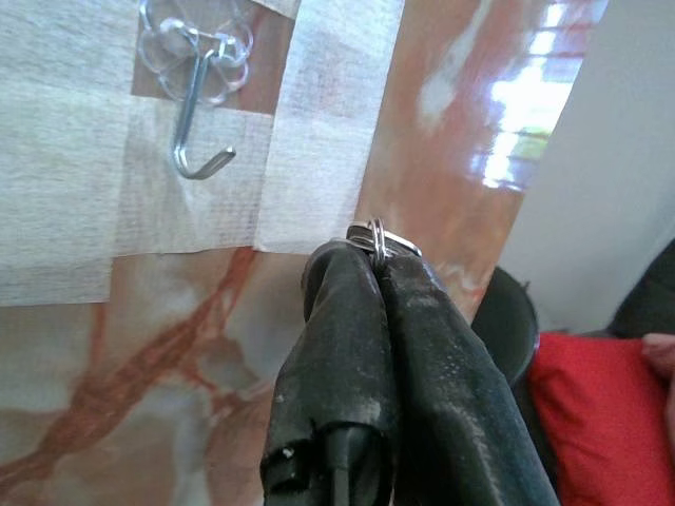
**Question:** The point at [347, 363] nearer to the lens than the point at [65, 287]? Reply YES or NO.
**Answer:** YES

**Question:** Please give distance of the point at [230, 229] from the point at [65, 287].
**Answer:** 38 millimetres

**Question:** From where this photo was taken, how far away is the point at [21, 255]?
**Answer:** 79 millimetres

